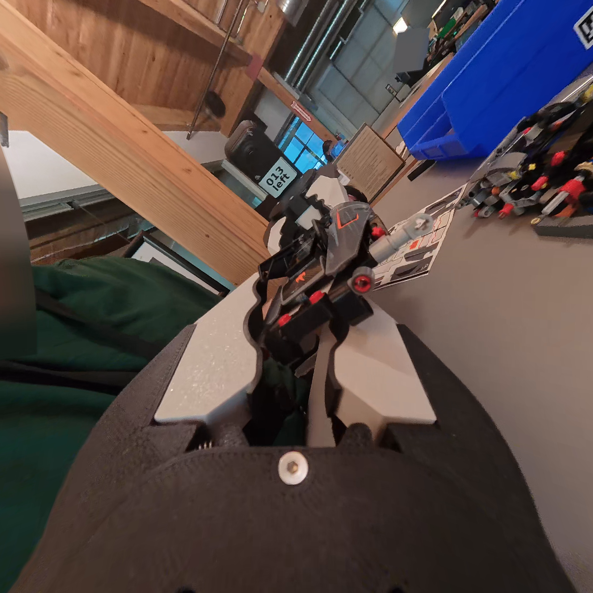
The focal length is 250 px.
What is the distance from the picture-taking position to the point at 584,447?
0.103m

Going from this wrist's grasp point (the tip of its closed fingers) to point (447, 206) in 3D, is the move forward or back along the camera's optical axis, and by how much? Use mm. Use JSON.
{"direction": "forward", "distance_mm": 178}

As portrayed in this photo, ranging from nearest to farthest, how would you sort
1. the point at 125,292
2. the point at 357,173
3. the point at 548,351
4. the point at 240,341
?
the point at 240,341, the point at 548,351, the point at 125,292, the point at 357,173

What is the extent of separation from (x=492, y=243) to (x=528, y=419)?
157mm

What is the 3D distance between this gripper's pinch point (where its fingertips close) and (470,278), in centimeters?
16.3

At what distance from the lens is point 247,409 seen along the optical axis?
0.072 m

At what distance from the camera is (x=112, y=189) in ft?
2.285

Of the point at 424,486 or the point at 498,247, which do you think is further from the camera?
the point at 498,247

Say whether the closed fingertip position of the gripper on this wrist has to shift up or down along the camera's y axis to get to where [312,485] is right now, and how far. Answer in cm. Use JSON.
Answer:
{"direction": "down", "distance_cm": 5.1}

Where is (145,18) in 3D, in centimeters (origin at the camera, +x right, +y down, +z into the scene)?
(-164.1, -302.2, 270.6)

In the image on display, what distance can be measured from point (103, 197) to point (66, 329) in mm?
2761

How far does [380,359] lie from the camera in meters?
0.079

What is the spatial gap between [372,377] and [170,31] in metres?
4.703

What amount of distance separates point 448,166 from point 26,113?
997 mm

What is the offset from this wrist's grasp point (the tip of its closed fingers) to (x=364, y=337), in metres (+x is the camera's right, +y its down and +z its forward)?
(0.023, 0.029, -0.065)

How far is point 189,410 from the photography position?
0.209 feet

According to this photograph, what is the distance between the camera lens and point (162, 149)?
688mm

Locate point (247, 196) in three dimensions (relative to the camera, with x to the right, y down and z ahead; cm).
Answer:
(-87.6, -178.7, 445.0)

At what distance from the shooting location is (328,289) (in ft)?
0.302

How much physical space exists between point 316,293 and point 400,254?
0.304 m

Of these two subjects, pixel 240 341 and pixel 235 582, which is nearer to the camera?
pixel 235 582

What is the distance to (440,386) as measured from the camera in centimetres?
7.0

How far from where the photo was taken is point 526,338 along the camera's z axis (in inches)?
5.81

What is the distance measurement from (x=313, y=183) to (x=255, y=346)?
0.216 m

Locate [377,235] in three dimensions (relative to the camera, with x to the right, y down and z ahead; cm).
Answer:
(3.2, -2.4, 9.9)

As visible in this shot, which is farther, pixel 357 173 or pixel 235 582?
pixel 357 173

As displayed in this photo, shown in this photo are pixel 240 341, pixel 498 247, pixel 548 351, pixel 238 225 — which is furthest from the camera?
pixel 238 225
